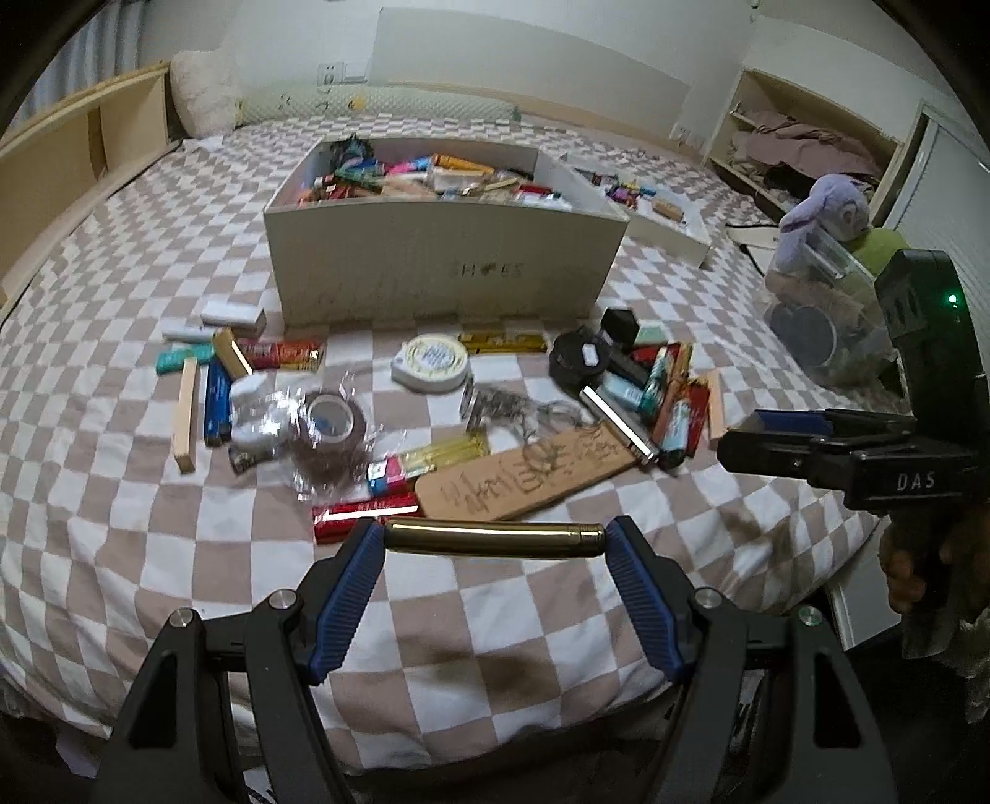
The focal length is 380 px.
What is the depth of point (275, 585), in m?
0.17
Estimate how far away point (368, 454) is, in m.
0.23
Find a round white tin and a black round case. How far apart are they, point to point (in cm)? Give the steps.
Round white tin: at (434, 365), depth ~ 27.8 cm
Black round case: at (579, 359), depth ~ 29.7 cm
Difference in the image plane ~ 11.4 cm
Depth difference = 29.7 - 27.8 = 1.9 cm
Total distance = sqrt(difference in the image plane**2 + depth difference**2) = sqrt(11.4**2 + 1.9**2) = 11.6 cm
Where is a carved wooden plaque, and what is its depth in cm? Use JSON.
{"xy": [526, 480], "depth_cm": 23.5}
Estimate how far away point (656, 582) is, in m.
0.08
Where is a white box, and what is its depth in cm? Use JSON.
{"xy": [443, 273], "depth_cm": 30.1}
